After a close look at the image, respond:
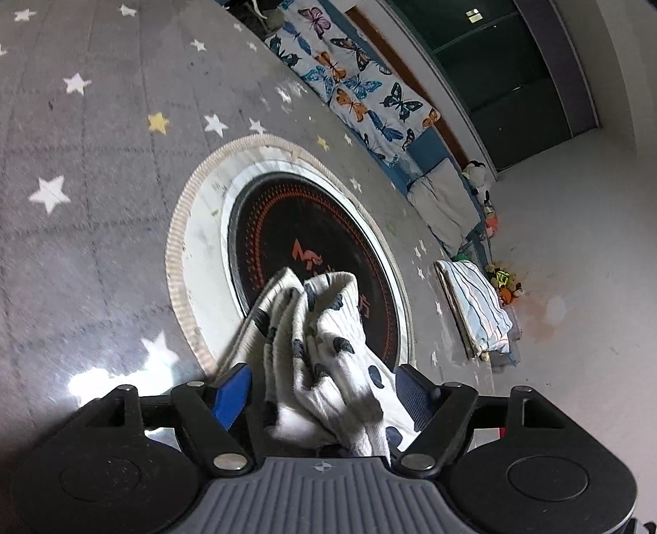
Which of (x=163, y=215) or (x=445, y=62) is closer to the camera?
(x=163, y=215)

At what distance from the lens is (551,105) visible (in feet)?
7.81

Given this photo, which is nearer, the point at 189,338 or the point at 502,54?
the point at 189,338

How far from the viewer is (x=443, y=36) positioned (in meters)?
2.12

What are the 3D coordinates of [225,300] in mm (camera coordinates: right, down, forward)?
(-67, 21, 201)

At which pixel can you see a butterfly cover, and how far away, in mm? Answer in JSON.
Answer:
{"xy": [357, 88], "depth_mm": 1671}

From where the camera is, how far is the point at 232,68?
12.73 inches

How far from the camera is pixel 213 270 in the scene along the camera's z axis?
203 mm

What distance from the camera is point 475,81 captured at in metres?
2.39

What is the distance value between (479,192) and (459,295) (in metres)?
2.08

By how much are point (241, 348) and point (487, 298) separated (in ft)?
2.08

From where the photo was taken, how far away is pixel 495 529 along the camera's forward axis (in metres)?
0.04

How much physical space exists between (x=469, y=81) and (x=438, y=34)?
53.8 centimetres

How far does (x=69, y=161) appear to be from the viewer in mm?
137

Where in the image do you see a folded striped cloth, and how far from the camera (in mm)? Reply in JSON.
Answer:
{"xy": [473, 304], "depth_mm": 610}

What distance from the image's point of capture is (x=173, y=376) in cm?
14.8

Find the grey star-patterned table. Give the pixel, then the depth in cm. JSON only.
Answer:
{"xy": [85, 140], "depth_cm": 14.9}

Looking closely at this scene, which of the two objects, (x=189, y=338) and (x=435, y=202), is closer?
(x=189, y=338)

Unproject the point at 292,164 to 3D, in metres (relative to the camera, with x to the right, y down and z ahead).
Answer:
(-0.040, -0.114, 0.343)

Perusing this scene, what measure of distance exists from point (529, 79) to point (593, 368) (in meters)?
2.59

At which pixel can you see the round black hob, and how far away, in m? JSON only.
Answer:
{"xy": [314, 248], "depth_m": 0.311}
